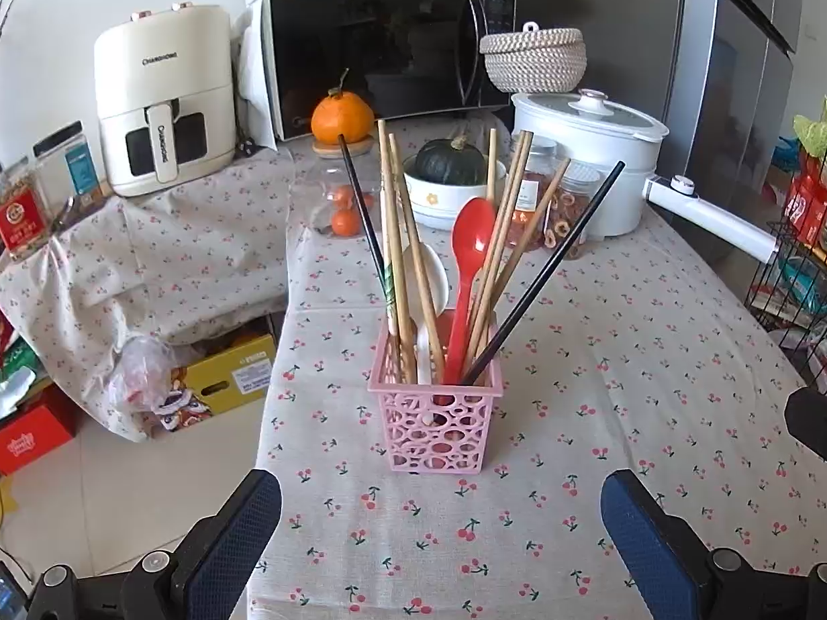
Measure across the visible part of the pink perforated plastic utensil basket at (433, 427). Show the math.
Real size ≈ 7.6 cm
Opposite edges: (374, 395), (489, 427)
Size in the image = sqrt((489 - 374)^2 + (427 - 395)^2) = 119 px
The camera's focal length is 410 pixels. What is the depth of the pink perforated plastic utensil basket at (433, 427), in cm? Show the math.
Distance from the camera = focal length * real size / size in the image = 410 * 7.6 / 119 = 26.2 cm
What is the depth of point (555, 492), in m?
0.294
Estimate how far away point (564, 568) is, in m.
0.250
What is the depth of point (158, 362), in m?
0.521
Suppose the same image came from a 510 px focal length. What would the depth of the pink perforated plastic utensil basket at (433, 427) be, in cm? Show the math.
Distance from the camera = focal length * real size / size in the image = 510 * 7.6 / 119 = 32.6 cm
